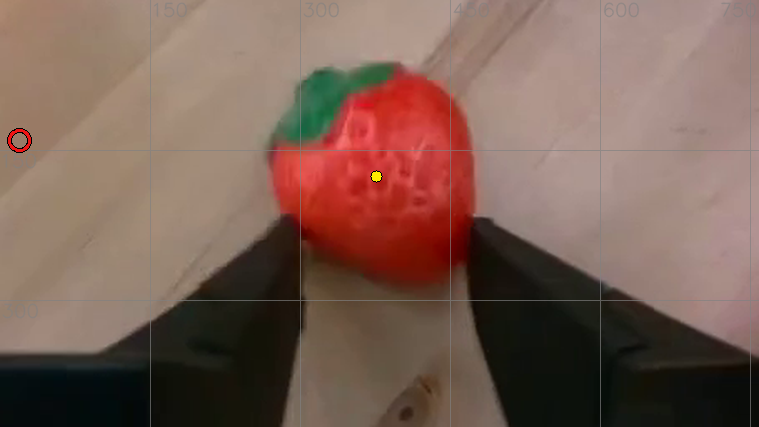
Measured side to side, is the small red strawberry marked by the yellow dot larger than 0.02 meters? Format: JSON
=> {"answer": true}
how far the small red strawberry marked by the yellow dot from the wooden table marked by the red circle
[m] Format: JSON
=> {"answer_m": 0.074}
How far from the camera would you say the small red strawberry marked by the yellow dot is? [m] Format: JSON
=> {"answer_m": 0.097}
